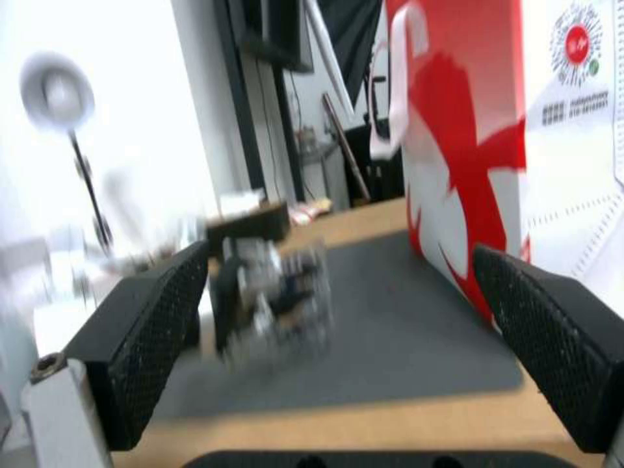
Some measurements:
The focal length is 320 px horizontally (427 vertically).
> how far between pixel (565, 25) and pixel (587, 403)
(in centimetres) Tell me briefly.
Going straight from pixel (565, 25) to pixel (587, 403) covers 24.6 centimetres.
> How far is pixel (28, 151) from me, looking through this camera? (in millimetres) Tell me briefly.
Pixel (28, 151) lies at roughly 1030 millimetres from the camera.
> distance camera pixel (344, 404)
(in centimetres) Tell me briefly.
The range from the camera to pixel (344, 404) is 29.5 centimetres.
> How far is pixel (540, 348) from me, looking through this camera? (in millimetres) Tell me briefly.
Pixel (540, 348) lies at roughly 84 millimetres from the camera.
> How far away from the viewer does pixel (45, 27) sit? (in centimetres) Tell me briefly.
Pixel (45, 27) sits 93.0 centimetres from the camera.
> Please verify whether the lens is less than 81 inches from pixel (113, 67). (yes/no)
yes
